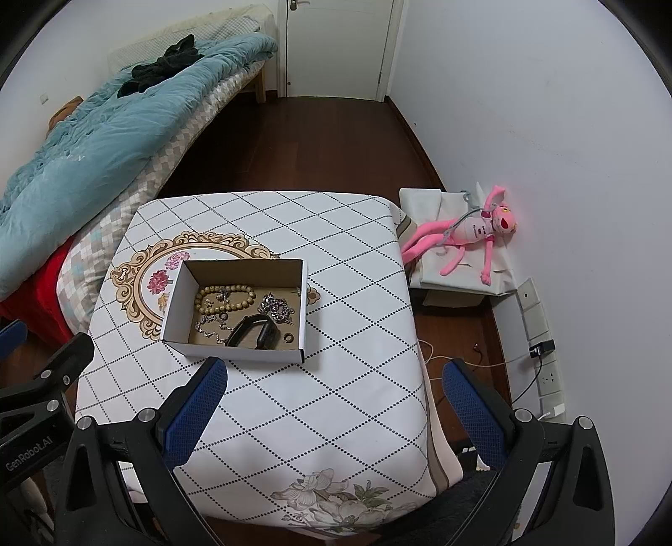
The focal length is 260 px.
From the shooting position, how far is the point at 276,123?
1527 millimetres

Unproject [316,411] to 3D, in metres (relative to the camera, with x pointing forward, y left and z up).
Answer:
(0.306, 0.023, -0.162)

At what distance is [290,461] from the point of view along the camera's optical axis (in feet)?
0.88

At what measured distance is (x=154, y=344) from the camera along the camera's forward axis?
32.3 cm

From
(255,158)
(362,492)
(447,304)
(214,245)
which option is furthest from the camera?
(255,158)

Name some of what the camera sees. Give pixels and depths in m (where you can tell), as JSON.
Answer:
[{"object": "white diamond-pattern cloth", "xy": [345, 378], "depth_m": 0.331}, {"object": "black band", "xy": [254, 332]}, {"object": "tan bead bracelet", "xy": [225, 298]}, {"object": "open white cardboard box", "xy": [179, 305], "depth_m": 0.308}, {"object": "pink plush toy", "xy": [466, 231], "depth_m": 0.759}, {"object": "blue quilt", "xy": [105, 130]}]

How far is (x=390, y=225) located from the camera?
18.65 inches

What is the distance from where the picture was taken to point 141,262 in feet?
1.29

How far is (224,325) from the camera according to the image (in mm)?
351

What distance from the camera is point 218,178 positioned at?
1181 mm

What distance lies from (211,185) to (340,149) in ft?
2.51

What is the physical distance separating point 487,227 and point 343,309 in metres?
0.62

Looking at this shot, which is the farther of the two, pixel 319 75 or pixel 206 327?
pixel 319 75

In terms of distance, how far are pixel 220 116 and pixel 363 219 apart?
1908 millimetres

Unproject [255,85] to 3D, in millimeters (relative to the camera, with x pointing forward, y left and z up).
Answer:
(1578, 644, 1641)

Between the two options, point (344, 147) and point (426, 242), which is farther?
point (344, 147)

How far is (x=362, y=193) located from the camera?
46.96 inches

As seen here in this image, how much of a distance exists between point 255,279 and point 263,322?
0.06 meters
